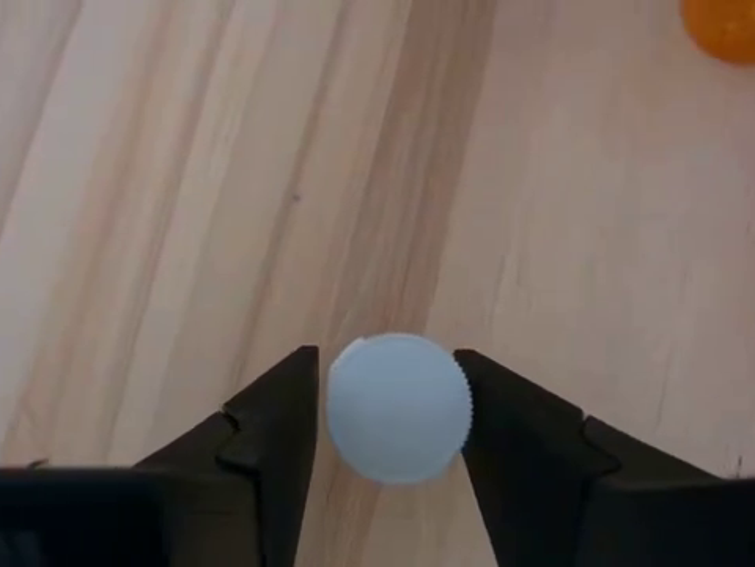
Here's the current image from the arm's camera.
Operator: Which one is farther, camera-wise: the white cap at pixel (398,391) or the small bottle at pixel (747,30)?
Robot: small bottle
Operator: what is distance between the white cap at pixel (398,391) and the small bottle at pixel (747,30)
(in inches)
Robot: 6.2
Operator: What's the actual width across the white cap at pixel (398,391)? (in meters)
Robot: 0.025
